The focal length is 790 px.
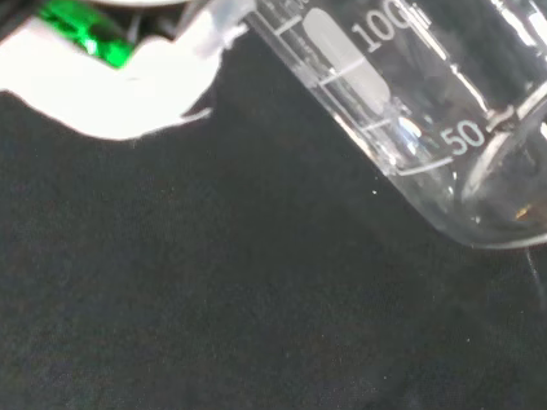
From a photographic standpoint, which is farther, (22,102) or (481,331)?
(481,331)

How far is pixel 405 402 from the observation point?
0.260 m

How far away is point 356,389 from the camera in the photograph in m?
0.258

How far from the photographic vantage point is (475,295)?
263mm

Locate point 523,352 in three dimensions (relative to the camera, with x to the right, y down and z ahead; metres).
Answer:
(0.086, 0.051, 0.266)

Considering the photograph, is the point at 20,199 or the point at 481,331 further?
the point at 481,331

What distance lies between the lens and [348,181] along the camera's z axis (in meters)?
0.256

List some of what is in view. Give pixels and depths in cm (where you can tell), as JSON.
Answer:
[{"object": "handheld beaker", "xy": [515, 67]}, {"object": "black cloth", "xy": [167, 402], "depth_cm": 24.8}]

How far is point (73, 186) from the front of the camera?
0.797 ft

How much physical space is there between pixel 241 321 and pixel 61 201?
66mm

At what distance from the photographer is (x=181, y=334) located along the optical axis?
0.816ft

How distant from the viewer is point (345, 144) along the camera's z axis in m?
0.255

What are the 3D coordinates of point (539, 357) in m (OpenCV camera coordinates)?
(0.092, 0.053, 0.267)

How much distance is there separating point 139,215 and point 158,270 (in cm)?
1.8

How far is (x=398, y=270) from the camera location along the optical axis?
0.259 meters

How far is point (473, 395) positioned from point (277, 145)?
10.8 cm

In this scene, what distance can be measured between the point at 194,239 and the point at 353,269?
0.172 ft
